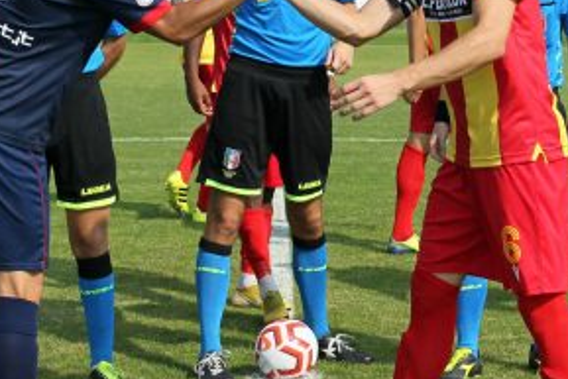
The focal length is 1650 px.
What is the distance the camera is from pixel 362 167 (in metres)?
15.5

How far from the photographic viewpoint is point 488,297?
935cm

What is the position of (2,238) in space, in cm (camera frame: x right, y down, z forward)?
(-99, 17, 580)

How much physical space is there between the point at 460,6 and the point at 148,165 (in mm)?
9950

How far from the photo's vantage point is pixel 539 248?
5.61m

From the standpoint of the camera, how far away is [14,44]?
572cm

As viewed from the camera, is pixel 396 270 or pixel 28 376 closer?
pixel 28 376

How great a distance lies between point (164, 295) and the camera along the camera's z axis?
368 inches

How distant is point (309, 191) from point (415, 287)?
1764 millimetres

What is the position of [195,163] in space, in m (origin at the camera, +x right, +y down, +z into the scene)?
(-0.69, -0.20, 12.97)

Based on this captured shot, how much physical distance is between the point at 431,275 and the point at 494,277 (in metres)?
0.23

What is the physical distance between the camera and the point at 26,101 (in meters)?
5.79

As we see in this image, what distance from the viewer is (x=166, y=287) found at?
961cm

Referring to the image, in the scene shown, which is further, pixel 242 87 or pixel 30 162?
pixel 242 87

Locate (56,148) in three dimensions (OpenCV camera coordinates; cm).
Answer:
(-99, -18, 711)

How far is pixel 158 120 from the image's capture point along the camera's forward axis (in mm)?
19880

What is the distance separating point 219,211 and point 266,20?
2.93 feet

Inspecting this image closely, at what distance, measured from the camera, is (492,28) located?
17.8 ft

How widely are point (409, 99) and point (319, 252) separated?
1552 mm

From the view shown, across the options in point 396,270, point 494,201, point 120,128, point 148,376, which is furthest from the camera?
point 120,128

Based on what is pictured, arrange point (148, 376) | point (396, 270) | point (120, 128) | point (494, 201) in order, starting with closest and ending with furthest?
1. point (494, 201)
2. point (148, 376)
3. point (396, 270)
4. point (120, 128)

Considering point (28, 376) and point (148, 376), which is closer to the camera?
point (28, 376)

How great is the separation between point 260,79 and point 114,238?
4080 millimetres
